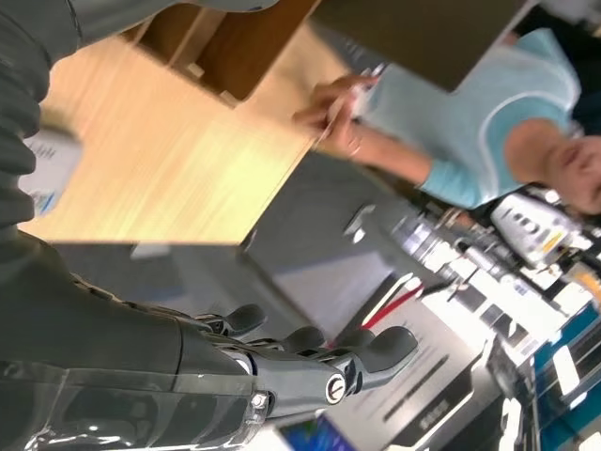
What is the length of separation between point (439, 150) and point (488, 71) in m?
0.183

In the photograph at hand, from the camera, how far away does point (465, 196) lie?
0.885m

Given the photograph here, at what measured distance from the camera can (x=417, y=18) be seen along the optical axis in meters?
0.351

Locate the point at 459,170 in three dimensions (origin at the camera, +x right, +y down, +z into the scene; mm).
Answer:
(344, -119, 867)

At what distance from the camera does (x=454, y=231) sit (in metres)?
2.268

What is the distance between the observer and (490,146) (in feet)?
2.757

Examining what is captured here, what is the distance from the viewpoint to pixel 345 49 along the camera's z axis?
60.1 cm

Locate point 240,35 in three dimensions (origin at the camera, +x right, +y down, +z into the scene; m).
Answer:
(-0.046, -0.147, 0.315)

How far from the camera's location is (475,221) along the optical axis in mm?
2161

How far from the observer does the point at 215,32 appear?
12.88 inches

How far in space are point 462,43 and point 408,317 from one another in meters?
8.027

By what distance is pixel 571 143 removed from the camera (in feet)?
2.467

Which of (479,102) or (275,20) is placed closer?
(275,20)

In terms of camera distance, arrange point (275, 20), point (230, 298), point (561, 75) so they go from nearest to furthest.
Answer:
point (275, 20) < point (561, 75) < point (230, 298)

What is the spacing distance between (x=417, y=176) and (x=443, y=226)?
1542mm

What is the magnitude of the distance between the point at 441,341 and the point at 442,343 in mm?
37

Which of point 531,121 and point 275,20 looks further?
point 531,121

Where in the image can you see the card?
(334, 110)
